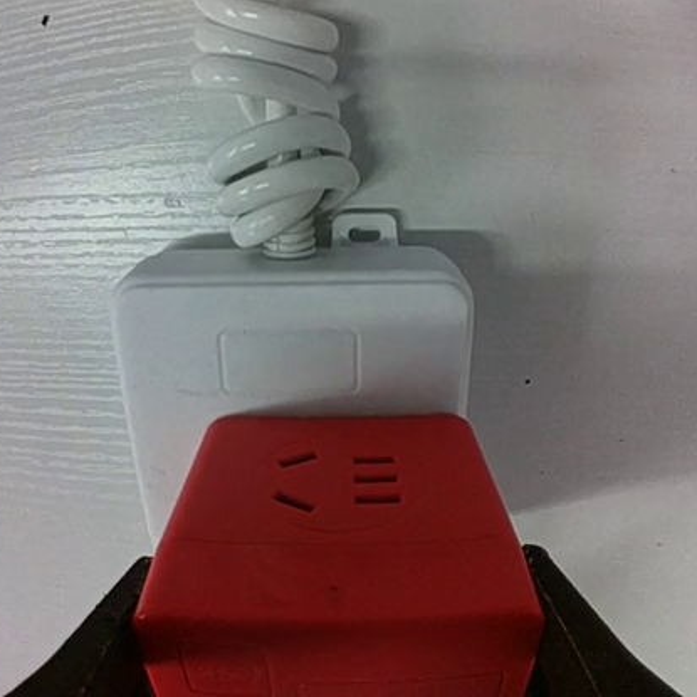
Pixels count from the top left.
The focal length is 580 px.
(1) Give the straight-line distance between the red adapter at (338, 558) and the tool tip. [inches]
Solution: My estimate: 1.0 in.
